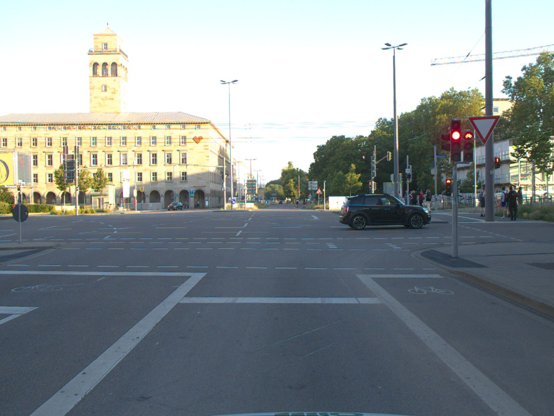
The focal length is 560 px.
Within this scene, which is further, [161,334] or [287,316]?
[287,316]

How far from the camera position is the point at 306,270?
12.7 metres

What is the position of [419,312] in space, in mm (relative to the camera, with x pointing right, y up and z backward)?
(2048, -1426, -8005)

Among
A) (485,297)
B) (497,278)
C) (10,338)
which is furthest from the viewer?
(497,278)

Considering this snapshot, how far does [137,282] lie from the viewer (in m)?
10.8

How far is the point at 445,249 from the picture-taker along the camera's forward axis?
57.2 feet

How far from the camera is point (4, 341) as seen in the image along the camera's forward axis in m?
6.33

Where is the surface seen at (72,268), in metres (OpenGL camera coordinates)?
(-4.66, -1.31, -12.88)

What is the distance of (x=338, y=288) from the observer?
10.1 m

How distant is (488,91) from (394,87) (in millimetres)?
22739

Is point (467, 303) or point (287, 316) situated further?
point (467, 303)

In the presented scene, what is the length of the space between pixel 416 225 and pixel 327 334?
20049 millimetres

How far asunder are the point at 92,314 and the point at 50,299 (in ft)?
5.35

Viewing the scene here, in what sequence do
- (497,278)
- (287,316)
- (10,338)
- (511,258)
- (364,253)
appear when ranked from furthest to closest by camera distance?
(364,253) → (511,258) → (497,278) → (287,316) → (10,338)

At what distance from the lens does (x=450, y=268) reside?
1279 centimetres

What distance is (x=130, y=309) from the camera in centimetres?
829

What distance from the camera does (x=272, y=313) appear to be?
7.91m

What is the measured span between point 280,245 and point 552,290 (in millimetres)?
10429

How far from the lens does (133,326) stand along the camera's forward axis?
7.09 metres

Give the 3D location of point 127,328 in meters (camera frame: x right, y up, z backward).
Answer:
(-1.85, -1.42, -6.98)

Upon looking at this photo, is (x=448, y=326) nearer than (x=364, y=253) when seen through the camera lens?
Yes

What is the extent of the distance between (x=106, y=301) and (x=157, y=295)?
858mm

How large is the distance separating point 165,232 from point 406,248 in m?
11.8
